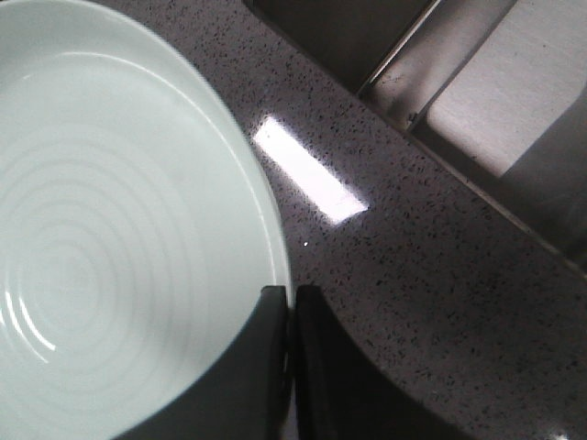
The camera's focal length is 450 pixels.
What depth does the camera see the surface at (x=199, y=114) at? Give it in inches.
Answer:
5.8in
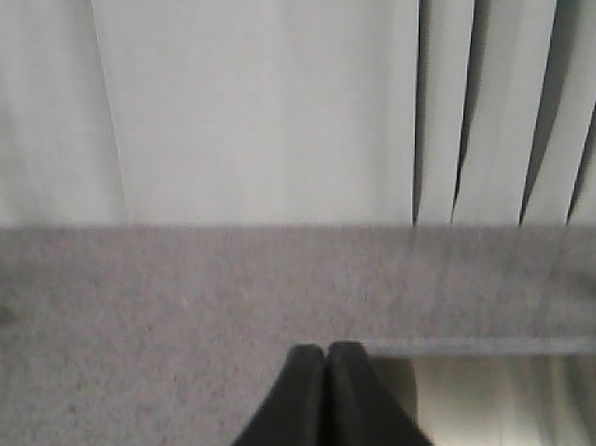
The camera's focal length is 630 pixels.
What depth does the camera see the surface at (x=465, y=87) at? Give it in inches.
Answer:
21.9in
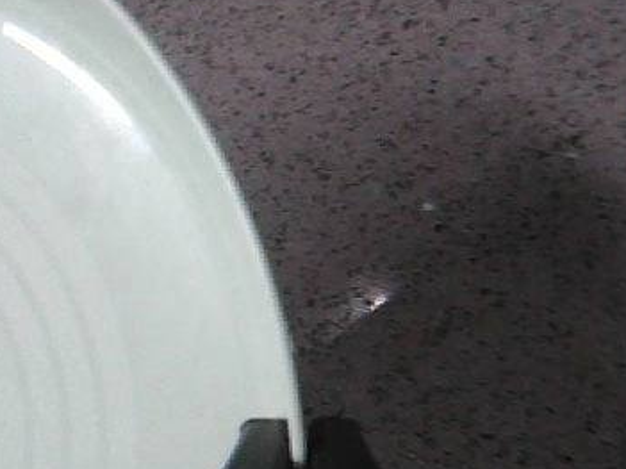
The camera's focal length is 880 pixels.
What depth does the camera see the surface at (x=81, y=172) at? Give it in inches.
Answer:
5.7in
